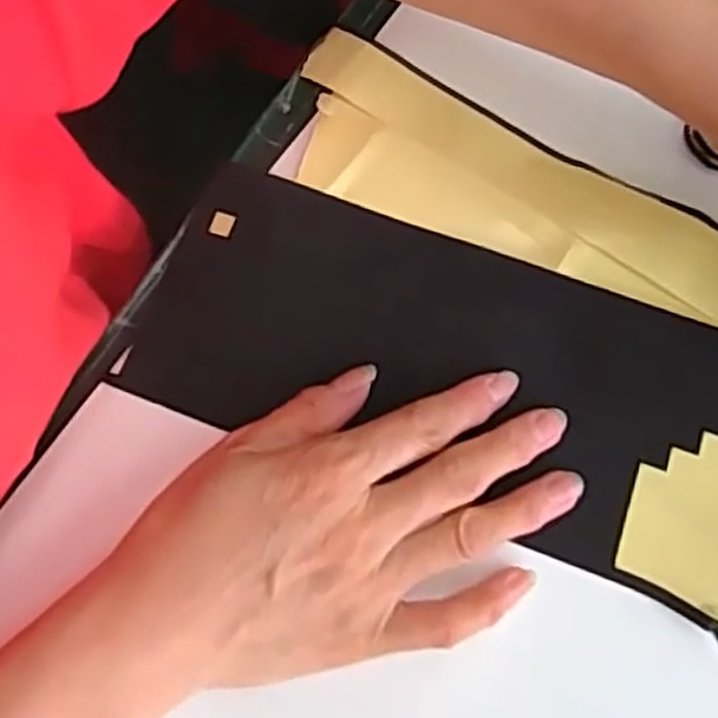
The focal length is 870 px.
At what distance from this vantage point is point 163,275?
0.374 m

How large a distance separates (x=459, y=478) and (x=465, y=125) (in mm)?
157

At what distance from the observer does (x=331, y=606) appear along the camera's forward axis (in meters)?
0.323

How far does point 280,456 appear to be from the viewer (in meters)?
0.327

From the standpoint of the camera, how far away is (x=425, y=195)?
37.6cm

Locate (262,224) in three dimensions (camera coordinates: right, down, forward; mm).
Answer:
(-43, -60, 377)

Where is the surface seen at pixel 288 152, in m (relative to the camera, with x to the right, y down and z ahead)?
(-0.032, -0.093, 0.380)

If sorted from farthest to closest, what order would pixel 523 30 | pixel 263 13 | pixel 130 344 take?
pixel 263 13 → pixel 130 344 → pixel 523 30

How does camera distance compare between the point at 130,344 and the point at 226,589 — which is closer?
the point at 226,589

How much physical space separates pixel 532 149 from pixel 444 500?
0.161 m

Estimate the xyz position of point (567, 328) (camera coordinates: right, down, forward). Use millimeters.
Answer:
(86, -14, 368)

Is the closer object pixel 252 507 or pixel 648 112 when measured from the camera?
pixel 252 507

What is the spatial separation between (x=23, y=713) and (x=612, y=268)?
27.1 centimetres

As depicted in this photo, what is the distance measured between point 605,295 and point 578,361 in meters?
0.031

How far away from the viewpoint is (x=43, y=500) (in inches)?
13.90

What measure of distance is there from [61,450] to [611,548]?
21.8 centimetres

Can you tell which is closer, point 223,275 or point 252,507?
point 252,507

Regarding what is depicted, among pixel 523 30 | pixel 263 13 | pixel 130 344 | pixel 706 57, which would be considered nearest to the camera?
pixel 706 57

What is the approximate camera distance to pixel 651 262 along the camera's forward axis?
37.1 cm

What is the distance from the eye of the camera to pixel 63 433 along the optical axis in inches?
14.10

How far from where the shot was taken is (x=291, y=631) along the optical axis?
1.054 feet

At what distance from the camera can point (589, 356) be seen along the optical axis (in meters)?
0.366

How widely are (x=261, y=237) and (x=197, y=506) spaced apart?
12.0 cm
